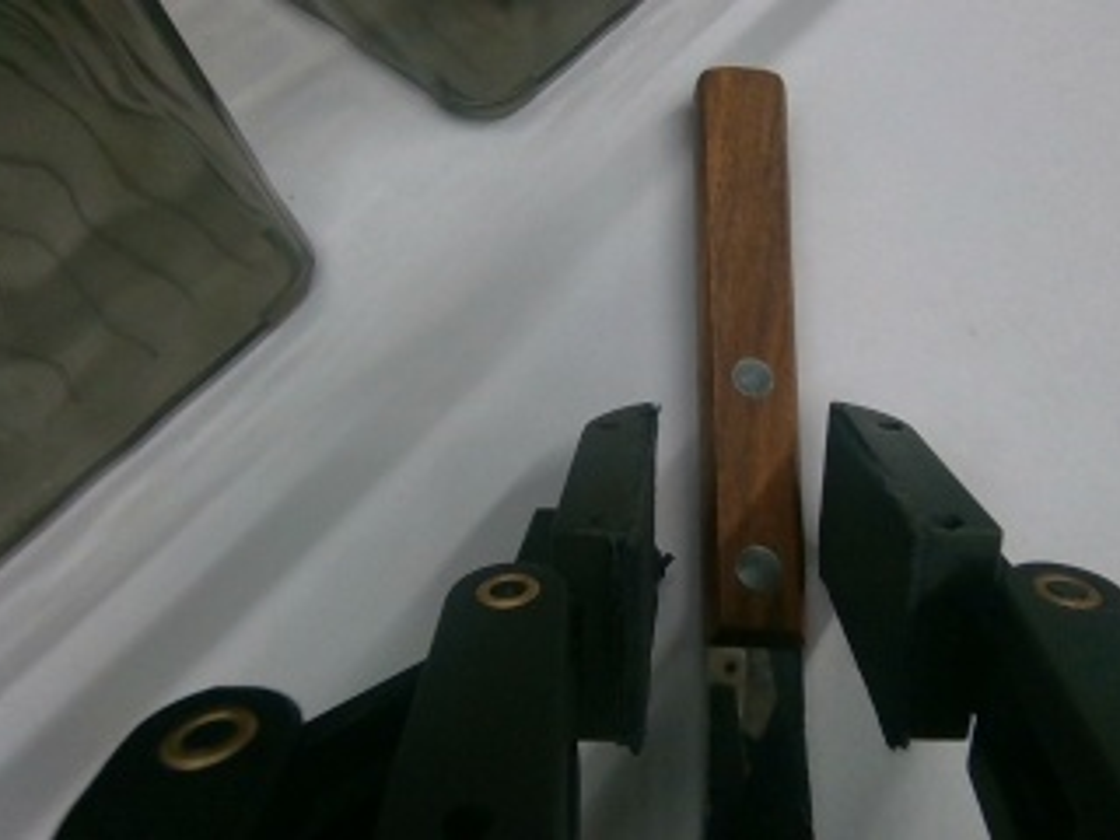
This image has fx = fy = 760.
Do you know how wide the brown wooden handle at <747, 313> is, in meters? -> Close to 0.012 meters.
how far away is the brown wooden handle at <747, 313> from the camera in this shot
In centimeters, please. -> It's about 9.9 centimeters away.
